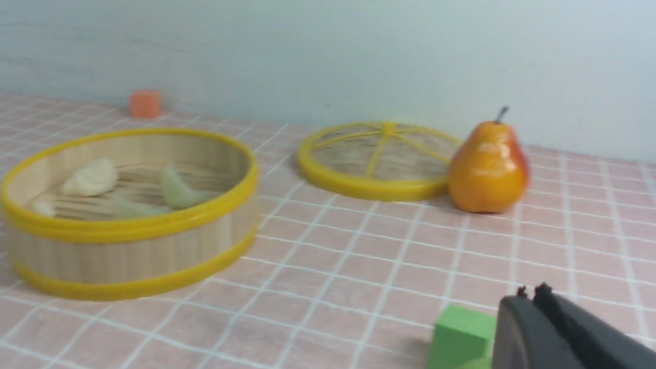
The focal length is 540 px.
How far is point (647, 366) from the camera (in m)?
0.086
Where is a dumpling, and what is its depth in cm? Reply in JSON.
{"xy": [93, 180], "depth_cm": 52.2}
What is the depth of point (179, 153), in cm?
57.4
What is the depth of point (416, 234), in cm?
46.6
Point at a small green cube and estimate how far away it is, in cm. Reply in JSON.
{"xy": [465, 327], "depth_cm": 29.8}
